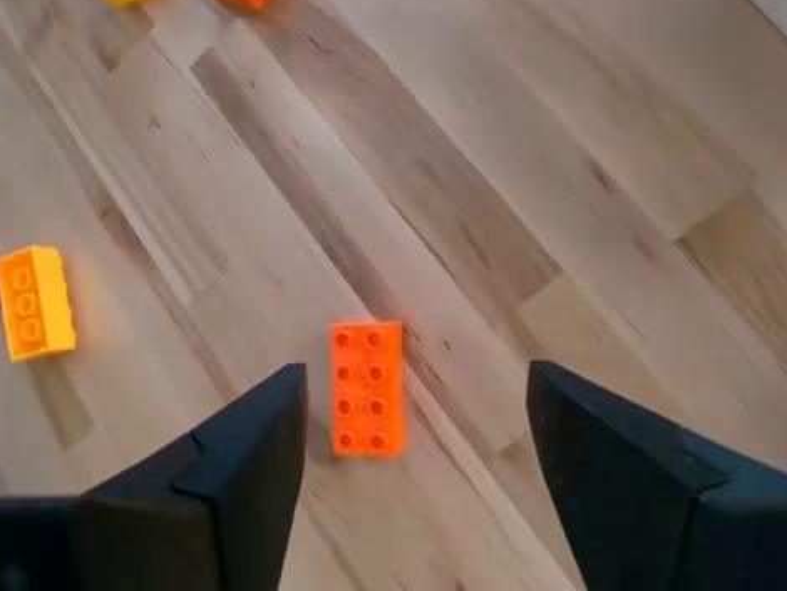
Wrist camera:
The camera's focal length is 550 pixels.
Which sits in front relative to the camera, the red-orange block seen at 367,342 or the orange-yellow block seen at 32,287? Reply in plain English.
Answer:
Of the two, the red-orange block seen at 367,342 and the orange-yellow block seen at 32,287, the one nearest the camera is the red-orange block.
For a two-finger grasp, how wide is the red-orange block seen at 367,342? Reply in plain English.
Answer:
A gripper closing on the red-orange block seen at 367,342 needs an opening of about 3.4 centimeters.
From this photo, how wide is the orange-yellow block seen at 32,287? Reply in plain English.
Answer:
The breadth of the orange-yellow block seen at 32,287 is about 3.8 centimeters.
